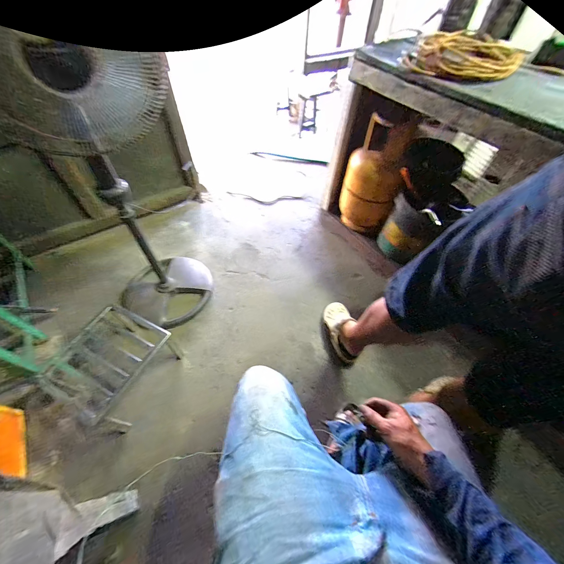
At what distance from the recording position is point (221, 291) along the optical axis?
131.4cm

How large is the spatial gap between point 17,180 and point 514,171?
2.176m

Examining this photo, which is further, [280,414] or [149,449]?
[149,449]

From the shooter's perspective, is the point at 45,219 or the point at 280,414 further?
the point at 45,219

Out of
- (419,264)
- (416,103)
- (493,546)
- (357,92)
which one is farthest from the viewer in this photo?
(357,92)

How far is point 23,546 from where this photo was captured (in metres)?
0.429

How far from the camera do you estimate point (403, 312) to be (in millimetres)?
694

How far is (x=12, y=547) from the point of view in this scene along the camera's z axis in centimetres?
41.3

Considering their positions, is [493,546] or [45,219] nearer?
[493,546]

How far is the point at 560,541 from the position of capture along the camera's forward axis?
511 mm

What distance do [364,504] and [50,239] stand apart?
1863mm

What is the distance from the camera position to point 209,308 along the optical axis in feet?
4.132

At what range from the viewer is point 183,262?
4.478 feet

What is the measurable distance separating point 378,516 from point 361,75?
136.5cm

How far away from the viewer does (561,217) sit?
0.307 m

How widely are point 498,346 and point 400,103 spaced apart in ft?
3.209

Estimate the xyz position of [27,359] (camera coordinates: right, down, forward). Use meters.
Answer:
(-1.003, 0.305, 1.014)

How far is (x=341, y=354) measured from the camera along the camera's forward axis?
1094 millimetres

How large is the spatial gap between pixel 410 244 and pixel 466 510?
1063 millimetres

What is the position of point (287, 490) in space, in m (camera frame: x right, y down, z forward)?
(0.008, 0.319, 0.392)

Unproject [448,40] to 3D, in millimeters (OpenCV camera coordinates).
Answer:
(616, -895, 951)

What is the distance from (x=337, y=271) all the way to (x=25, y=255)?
168.5cm

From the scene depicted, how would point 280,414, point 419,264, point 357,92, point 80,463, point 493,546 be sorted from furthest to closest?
point 357,92
point 80,463
point 419,264
point 280,414
point 493,546
